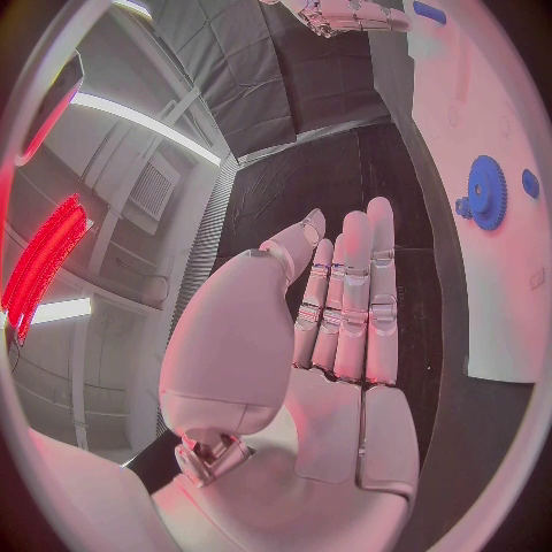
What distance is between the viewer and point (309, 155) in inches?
42.28

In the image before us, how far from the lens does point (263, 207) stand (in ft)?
3.837

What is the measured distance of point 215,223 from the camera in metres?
1.497

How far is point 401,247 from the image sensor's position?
0.647m

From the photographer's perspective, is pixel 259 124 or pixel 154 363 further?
pixel 154 363

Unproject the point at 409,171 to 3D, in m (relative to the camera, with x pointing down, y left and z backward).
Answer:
(-0.510, -0.792, -0.673)

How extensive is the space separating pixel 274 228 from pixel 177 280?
51.73 inches

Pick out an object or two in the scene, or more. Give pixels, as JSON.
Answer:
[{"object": "board", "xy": [483, 93]}, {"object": "gear", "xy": [487, 191]}]

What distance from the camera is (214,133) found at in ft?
6.743

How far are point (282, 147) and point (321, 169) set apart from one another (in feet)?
1.732

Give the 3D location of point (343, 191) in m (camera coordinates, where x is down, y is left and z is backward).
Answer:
(-0.420, -0.392, -0.863)

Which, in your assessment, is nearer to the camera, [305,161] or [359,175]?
[359,175]

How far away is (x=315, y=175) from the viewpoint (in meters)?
0.996

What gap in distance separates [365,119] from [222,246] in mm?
1457

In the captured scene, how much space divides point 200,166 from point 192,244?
45.82 inches

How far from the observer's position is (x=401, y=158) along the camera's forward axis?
0.713 metres

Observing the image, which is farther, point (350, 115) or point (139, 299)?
point (139, 299)

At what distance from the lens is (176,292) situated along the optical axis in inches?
61.67
